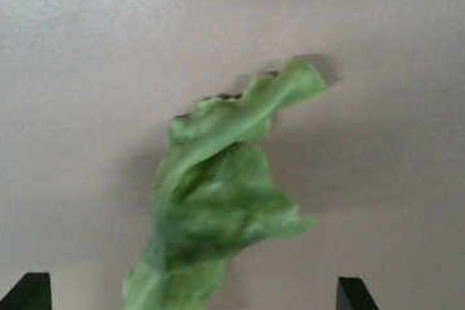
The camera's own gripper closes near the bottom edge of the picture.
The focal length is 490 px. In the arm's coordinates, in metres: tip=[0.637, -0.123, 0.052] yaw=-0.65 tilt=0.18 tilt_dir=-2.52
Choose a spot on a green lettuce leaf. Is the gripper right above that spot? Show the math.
Green lettuce leaf: at (216, 203)
Spot straight below the gripper: (201, 265)
Error right in the image ≈ 0.007 m
Error up in the image ≈ 0.024 m
Image right, in the arm's axes = (cos(yaw), sin(yaw)) = (cos(-0.65), sin(-0.65)) = (0.796, -0.605)
Image up, in the arm's axes = (-sin(yaw), cos(yaw)) = (0.605, 0.796)
Move = error right · image right + error up · image up = 0.007 · (0.796, -0.605) + 0.024 · (0.605, 0.796) = (0.020, 0.015) m
Target = tip + move = (0.637, -0.123) + (0.020, 0.015) = (0.657, -0.108) m
Distance to move = √(0.020² + 0.015²) = 0.025 m
Lined up (within 0.02 m)? 0.025 ≥ 0.02, so no
